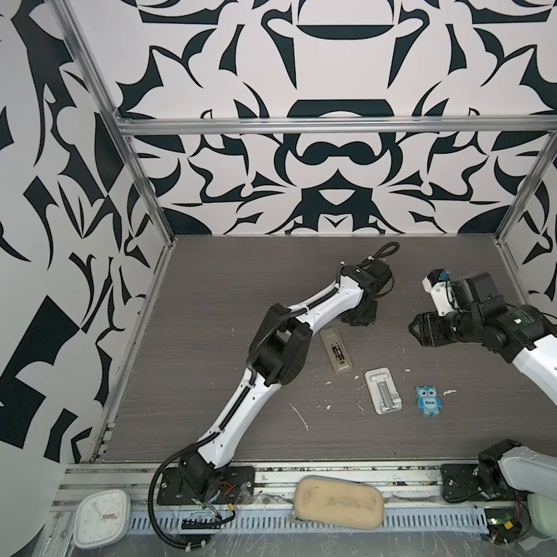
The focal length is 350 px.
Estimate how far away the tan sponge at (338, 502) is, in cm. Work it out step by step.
Actual size ≈ 18.0 cm
Endpoints: (292, 496), (384, 508)
Apparent size = √((384 - 292)² + (508 - 496)²) = 93 px
Depth = focal length × actual size / apparent size = 350 × 18.0 / 93 = 67.7 cm
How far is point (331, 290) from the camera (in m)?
0.71
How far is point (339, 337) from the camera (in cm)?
96.6
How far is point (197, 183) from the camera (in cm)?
111.0
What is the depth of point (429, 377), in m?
0.90
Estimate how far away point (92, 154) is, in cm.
87.8
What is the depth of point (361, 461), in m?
0.79
